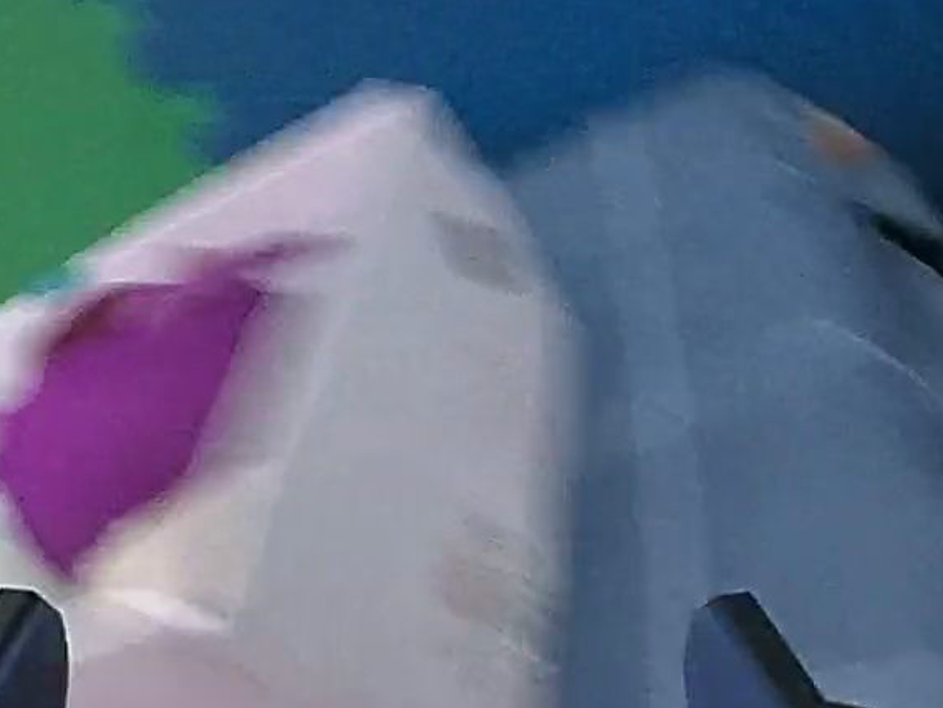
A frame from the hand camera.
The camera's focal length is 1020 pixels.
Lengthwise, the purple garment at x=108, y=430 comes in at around 0.121 m.
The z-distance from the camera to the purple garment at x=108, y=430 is 0.321 m.
